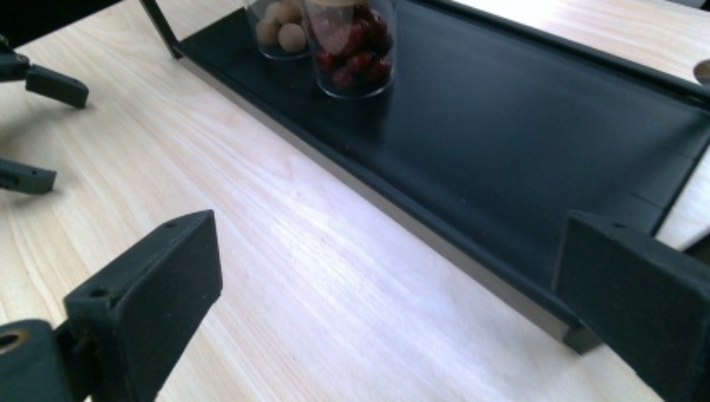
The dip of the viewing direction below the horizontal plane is 54 degrees.
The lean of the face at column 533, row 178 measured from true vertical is 90 degrees.
